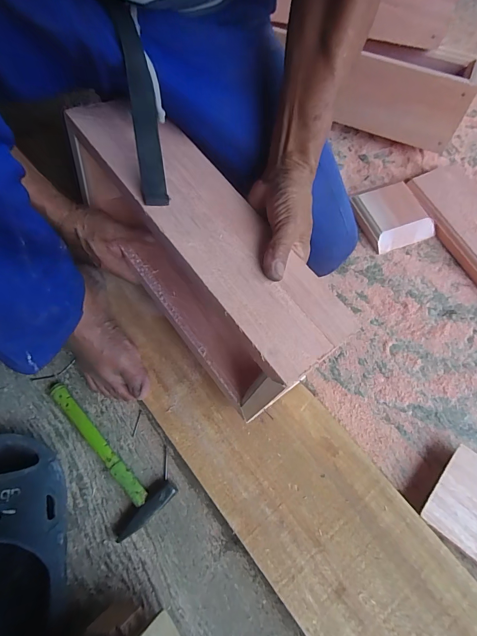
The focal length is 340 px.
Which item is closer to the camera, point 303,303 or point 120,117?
point 303,303

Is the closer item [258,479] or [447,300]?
[258,479]

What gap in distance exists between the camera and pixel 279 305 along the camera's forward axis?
0.328 meters

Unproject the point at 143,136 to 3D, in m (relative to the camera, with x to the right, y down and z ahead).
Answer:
(-0.093, -0.177, 0.334)

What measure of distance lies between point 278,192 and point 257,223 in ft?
0.131

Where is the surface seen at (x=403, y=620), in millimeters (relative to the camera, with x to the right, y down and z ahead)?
(184, 339, 364)

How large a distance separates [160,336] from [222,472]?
0.211 m

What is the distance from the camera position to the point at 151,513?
42.3 cm

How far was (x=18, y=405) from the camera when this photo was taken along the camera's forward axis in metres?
0.499

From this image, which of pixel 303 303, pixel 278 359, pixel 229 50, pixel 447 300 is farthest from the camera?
pixel 447 300

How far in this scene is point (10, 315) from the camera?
1.038ft

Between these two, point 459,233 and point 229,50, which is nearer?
point 229,50

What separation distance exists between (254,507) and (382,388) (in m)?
0.250

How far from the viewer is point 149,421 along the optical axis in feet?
1.606

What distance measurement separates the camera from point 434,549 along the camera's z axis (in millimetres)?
387

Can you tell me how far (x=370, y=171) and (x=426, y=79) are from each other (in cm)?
15.4

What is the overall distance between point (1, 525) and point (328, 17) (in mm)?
629

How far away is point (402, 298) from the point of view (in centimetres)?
55.1

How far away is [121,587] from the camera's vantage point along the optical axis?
40.8cm

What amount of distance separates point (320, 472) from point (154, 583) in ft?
0.820

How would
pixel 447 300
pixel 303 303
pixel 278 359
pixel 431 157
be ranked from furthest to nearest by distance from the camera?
pixel 431 157 → pixel 447 300 → pixel 303 303 → pixel 278 359

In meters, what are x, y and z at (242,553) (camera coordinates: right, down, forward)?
(0.005, 0.302, 0.419)

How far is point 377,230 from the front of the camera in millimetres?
579
